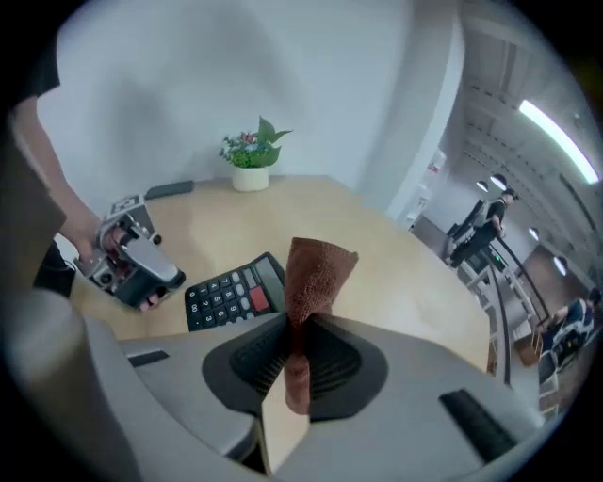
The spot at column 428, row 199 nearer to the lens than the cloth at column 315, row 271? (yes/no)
no
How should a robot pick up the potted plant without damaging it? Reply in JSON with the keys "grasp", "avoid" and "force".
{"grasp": "around the sides of the white pot", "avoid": "the leaves and flowers", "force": "gentle but firm, keeping the pot upright"}
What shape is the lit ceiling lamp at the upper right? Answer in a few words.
A long, straight strip
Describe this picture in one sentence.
A gripper holds a brown cloth over a light wooden table with a calculator and a potted plant on it, while a person at the left holds another gripper-like device and other people are in the room behind.
